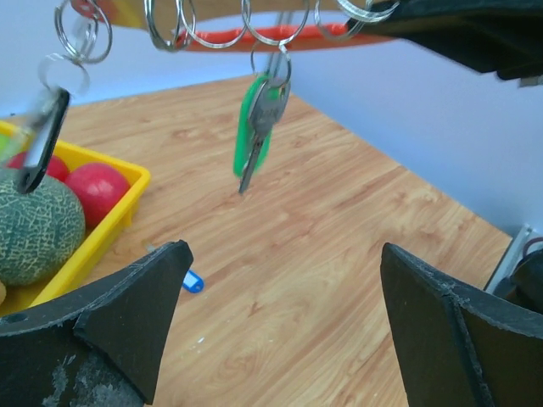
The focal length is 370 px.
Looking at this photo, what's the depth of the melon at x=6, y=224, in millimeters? 324
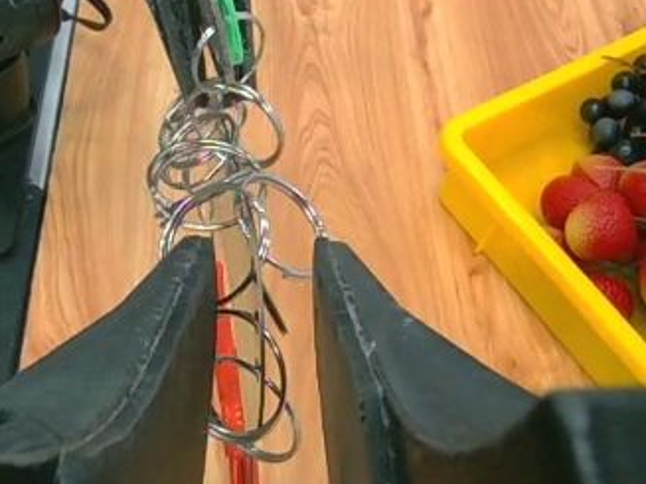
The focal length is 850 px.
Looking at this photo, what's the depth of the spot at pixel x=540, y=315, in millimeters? 509
